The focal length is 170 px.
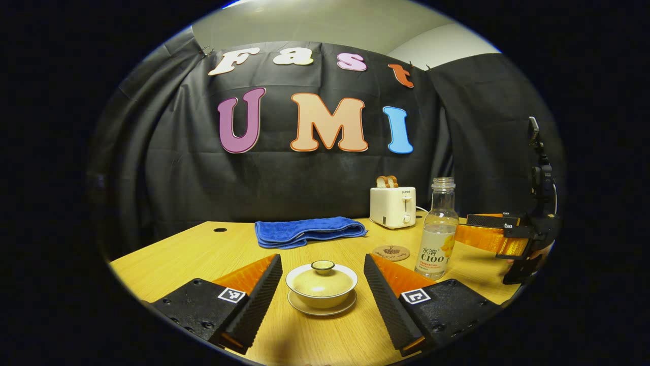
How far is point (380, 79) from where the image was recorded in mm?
705

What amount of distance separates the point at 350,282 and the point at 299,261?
8.22 inches

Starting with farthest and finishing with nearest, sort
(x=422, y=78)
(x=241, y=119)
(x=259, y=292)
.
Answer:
(x=422, y=78), (x=241, y=119), (x=259, y=292)

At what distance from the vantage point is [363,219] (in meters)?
0.717

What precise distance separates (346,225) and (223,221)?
0.561 metres

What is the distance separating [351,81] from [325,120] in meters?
0.329

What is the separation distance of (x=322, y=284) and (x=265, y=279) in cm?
8.4

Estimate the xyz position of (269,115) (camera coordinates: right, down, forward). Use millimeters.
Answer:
(-239, -353, 632)

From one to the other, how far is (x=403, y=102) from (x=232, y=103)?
896mm

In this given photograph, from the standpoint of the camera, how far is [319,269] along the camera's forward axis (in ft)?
0.547

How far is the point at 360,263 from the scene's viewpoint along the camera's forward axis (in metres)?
0.311

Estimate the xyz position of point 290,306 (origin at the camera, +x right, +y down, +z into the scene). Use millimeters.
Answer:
(-46, 190, 163)

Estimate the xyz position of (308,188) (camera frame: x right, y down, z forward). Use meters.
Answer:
(-0.063, 0.017, 0.684)

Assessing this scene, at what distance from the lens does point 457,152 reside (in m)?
0.626

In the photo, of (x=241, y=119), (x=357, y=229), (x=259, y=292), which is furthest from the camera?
(x=241, y=119)

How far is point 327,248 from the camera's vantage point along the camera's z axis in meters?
0.411

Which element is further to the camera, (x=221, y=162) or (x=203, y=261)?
(x=221, y=162)

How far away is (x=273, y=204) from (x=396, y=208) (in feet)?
1.603

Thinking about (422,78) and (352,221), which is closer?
(352,221)

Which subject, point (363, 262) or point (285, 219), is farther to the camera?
point (285, 219)

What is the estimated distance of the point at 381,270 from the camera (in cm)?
10.9

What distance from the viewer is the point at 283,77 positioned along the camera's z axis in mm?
633

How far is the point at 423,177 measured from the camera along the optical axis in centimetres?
72.6
